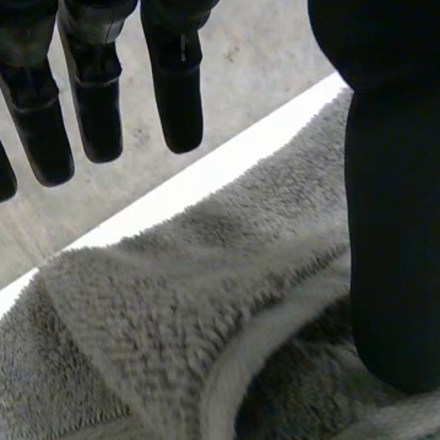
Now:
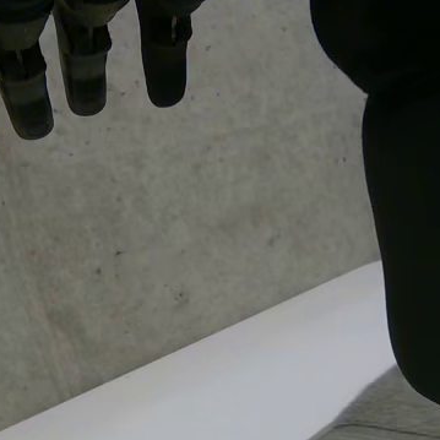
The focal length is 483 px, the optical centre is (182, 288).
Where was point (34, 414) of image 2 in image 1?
[9, 283]
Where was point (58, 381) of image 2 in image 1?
[26, 245]
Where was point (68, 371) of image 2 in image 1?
[34, 233]
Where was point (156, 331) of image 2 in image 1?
[120, 175]
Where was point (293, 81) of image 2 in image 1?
out of view
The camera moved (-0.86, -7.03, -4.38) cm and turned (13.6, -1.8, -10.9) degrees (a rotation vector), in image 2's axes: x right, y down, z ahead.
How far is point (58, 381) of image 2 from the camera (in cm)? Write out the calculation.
Match in image 1: (26, 245)
Lens distortion: small
Without the rotation = (26, 245) rotated by (-13.6, 1.8, 10.9) degrees = (43, 332)
Parallax in y = 332 - 381 = -49 px
Pixels from centre = 332 - 288 = 44 px
Depth = (focal length * move down - pixels from centre * move ahead) / parallax = (483 * (-7.03) - 44 * (-4.38)) / (-49) = (-3395.49 - (-192.72)) / (-49) = -3202.77 / (-49) = 65.4 cm
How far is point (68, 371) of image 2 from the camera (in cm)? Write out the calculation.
Match in image 1: (34, 233)
Lens distortion: small
Without the rotation = (34, 233) rotated by (-13.6, 1.8, 10.9) degrees = (53, 322)
Parallax in y = 322 - 371 = -49 px
Pixels from centre = 322 - 288 = 34 px
Depth = (focal length * move down - pixels from centre * move ahead) / parallax = (483 * (-7.03) - 34 * (-4.38)) / (-49) = (-3395.49 - (-148.92)) / (-49) = -3246.57 / (-49) = 66.3 cm
